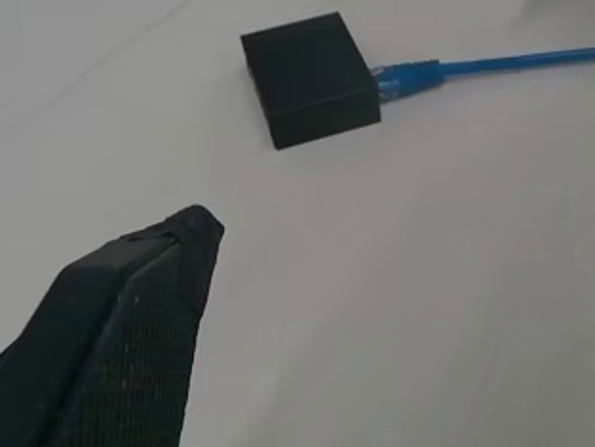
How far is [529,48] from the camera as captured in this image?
0.306m

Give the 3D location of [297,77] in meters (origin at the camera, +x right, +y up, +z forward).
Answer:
(0.000, 0.057, 0.293)

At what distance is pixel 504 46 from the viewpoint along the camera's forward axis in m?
0.310

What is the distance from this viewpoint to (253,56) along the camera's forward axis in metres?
0.303

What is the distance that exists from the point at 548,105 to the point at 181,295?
22.8 centimetres

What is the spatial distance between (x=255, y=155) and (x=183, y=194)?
0.102ft

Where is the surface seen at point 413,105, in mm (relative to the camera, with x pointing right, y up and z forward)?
(47, 47, 297)

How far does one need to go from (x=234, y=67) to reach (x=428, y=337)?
160 millimetres

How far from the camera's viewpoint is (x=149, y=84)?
334 millimetres

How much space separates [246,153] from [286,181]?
0.024 m

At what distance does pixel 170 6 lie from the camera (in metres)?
0.371

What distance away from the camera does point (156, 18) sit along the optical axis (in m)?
0.367

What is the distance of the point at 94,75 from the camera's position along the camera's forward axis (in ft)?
1.133

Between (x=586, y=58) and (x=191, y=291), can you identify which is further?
(x=586, y=58)

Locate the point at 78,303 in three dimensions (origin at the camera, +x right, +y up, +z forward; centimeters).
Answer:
(-2.1, -0.8, 7.6)

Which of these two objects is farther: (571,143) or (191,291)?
(571,143)

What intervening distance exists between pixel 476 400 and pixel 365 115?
0.124 metres

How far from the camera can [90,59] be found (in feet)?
1.159

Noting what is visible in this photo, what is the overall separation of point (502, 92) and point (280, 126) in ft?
0.295

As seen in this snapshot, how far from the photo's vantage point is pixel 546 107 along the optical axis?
0.283 metres
